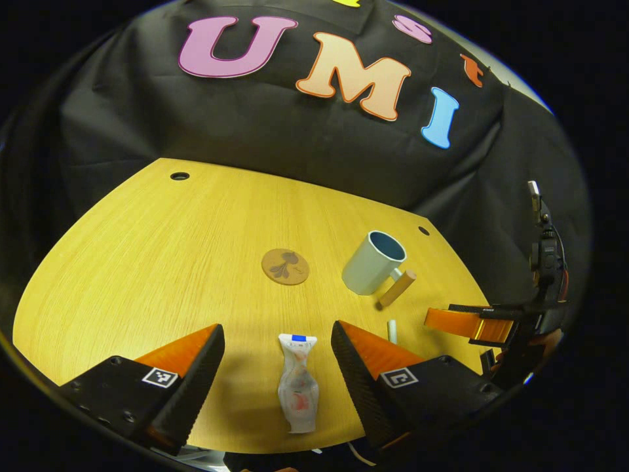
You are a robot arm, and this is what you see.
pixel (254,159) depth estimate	23.0 in.
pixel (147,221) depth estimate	11.6 in.
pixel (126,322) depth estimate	6.1 in.
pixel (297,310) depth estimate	11.1 in.
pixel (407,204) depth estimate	30.7 in.
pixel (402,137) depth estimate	23.1 in.
